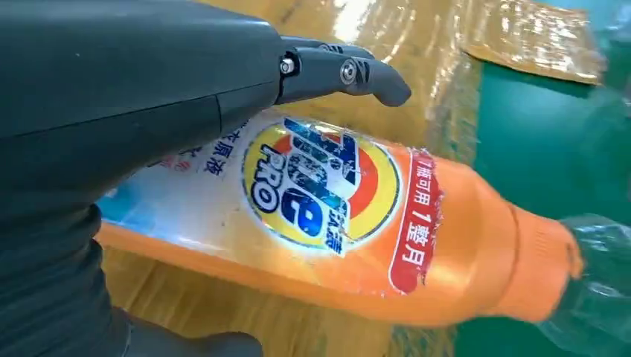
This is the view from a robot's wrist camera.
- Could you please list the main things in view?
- Black robotic hand, orange Tide bottle, clear plastic item, tan flat piece, green surface
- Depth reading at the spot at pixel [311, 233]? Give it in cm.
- Approx. 12.3 cm.
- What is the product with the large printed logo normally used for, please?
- Washing clothes
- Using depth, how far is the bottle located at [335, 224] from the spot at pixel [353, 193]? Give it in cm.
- Approx. 1.4 cm.
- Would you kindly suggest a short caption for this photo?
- Robotic hand over an orange Tide bottle
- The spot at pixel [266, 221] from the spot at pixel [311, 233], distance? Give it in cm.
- Approx. 1.8 cm.
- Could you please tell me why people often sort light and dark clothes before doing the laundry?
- Sorting helps keep dye from dark clothes from staining the lighter ones.
